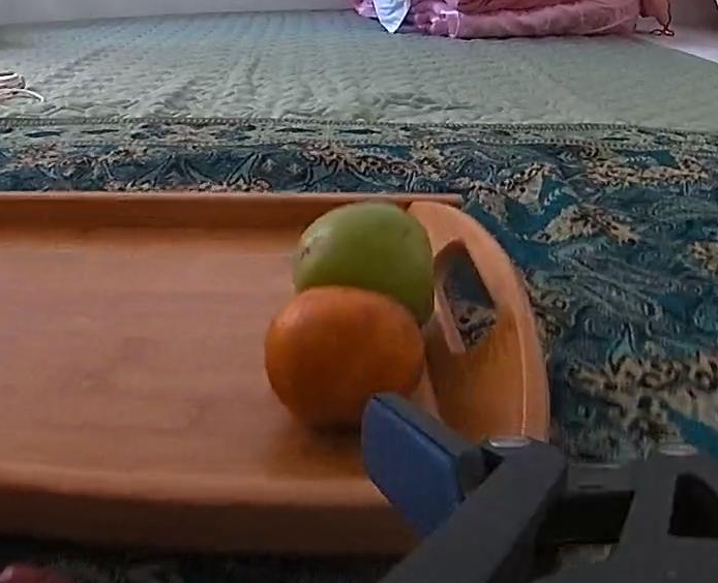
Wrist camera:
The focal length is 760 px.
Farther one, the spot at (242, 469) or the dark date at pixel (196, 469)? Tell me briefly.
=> I can't answer that: there isn't a dark date in the photo.
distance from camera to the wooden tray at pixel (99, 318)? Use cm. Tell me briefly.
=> The camera sees the wooden tray at pixel (99, 318) at a depth of 32.0 cm.
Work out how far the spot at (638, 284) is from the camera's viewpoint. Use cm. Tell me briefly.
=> The camera sees the spot at (638, 284) at a depth of 38.1 cm.
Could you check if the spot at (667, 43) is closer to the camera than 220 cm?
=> yes
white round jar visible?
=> no
